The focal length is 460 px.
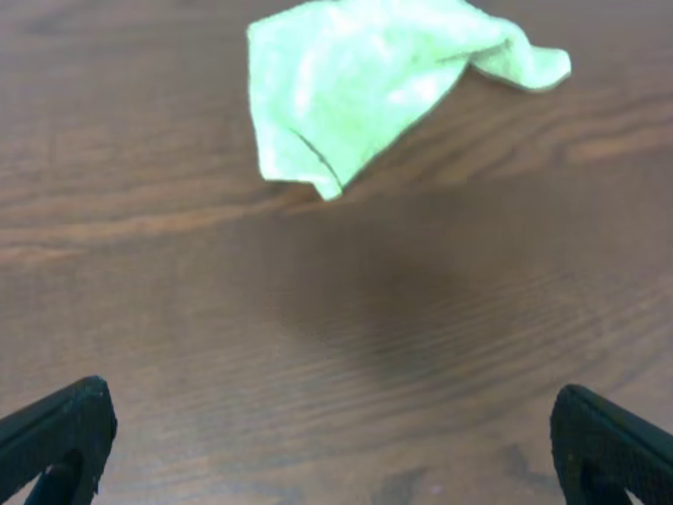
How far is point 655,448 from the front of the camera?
0.069 m

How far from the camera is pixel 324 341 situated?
28.7cm

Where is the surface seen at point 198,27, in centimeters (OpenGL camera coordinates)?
(-12.6, 20.5, -40.9)

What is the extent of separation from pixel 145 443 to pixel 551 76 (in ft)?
1.329

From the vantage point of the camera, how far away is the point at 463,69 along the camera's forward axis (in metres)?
0.392

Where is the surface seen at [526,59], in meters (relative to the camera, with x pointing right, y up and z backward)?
(0.153, 0.155, -0.366)

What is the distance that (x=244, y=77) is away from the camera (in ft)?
1.259

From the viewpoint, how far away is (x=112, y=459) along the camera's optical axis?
0.254m

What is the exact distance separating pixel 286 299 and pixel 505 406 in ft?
0.489

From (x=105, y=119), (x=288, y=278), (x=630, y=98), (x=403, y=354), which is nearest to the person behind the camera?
(x=403, y=354)

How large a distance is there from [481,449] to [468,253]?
0.125m

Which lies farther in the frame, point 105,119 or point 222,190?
point 105,119

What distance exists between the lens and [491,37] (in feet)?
1.110

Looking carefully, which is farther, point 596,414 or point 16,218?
point 16,218

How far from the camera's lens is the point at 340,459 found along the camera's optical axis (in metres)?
0.257

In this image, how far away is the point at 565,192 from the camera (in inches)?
13.39

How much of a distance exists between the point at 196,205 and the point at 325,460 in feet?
0.632
